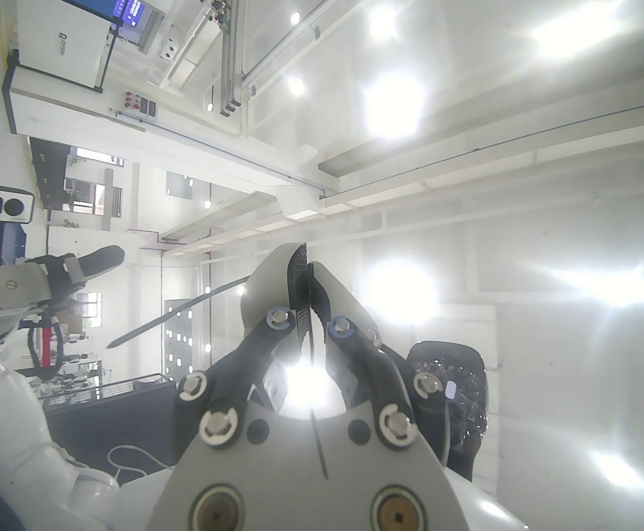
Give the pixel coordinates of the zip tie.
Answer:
[176, 309]

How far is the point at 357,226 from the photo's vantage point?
5452mm

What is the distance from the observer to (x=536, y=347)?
278.6 cm

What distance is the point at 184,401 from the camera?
6.7 centimetres

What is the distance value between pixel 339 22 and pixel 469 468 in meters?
5.195

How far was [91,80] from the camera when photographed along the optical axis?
9.356 feet

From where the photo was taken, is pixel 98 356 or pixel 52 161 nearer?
pixel 52 161

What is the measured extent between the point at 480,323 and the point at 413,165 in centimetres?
277.6

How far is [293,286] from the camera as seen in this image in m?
0.107

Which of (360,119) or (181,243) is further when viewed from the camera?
(181,243)

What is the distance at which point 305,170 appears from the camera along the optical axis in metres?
5.533

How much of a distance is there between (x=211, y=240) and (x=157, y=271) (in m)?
1.701

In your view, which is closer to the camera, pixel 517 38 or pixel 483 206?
pixel 517 38

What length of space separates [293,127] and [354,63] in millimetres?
1668

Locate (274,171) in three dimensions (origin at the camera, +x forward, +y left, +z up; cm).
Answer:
(503.9, 79.8, 197.3)

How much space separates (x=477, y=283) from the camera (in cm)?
361.9

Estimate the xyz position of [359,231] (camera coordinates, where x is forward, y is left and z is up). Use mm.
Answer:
(5420, -1059, 753)

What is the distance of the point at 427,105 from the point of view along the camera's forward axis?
3.405m
